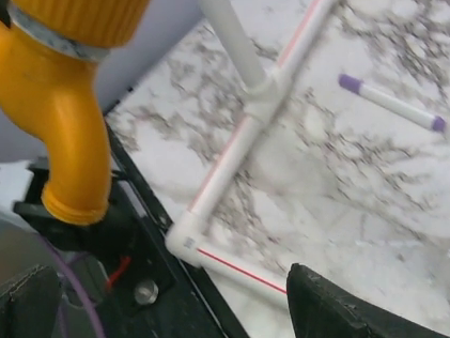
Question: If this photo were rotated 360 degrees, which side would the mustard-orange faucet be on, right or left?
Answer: Left

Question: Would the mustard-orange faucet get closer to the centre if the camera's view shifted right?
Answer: No

